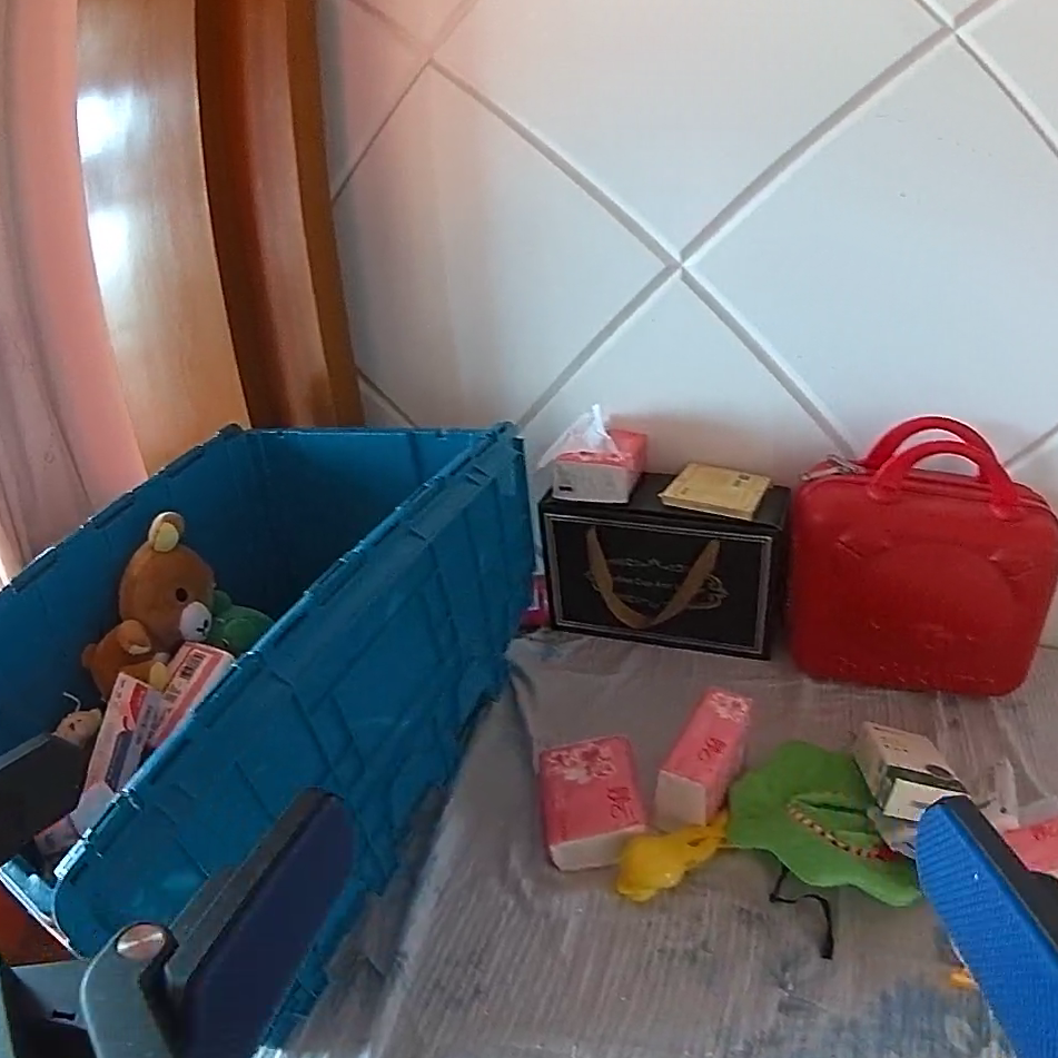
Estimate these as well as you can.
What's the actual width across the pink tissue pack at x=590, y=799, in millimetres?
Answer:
88
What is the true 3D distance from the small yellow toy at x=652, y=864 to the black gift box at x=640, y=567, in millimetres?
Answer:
354
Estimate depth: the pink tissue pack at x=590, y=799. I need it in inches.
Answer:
23.2
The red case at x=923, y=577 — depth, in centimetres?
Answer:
64.2
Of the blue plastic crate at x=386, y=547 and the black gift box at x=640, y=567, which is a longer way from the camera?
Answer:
black gift box
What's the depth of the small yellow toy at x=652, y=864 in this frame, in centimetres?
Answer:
53.7
